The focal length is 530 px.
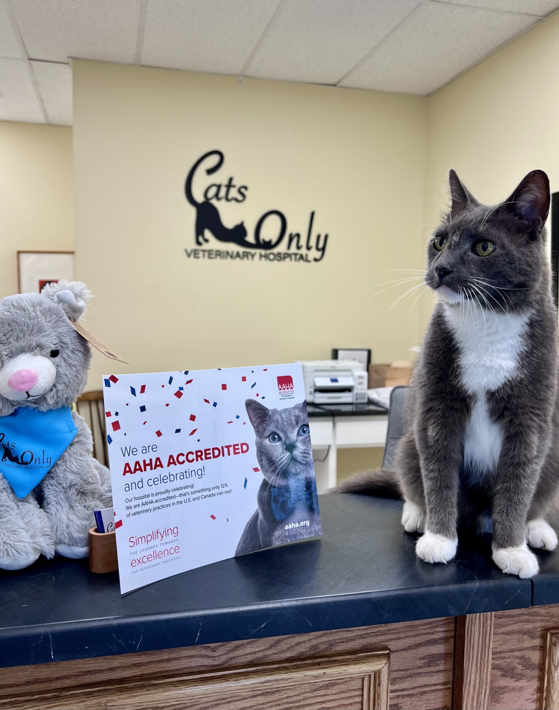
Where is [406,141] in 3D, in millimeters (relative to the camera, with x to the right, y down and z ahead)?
(885, -1487, 3682)

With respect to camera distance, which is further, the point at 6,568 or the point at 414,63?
the point at 414,63

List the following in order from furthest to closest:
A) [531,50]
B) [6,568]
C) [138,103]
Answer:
[138,103] → [531,50] → [6,568]

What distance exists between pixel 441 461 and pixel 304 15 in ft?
8.31

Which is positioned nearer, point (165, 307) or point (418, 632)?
point (418, 632)

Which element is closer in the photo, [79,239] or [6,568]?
[6,568]

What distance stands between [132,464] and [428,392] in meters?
0.43

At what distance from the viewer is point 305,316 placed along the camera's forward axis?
11.7 ft

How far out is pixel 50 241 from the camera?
4.30 m

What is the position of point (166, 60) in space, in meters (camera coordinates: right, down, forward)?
(-0.65, -1.71, 3.07)

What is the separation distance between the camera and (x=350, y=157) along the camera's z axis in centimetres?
357

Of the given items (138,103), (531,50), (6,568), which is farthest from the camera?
(138,103)

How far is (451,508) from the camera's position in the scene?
0.76 m

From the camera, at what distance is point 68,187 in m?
4.34

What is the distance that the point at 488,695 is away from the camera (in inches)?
29.8

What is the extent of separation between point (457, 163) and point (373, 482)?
2902 mm

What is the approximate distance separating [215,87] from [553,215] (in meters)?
2.11

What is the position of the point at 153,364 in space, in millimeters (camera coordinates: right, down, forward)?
(-795, 59, 3336)

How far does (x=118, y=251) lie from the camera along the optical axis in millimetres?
3217

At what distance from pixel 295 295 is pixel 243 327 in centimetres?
41

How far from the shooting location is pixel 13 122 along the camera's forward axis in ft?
13.5

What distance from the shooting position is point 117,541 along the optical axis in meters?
0.63

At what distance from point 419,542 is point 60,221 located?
429 cm
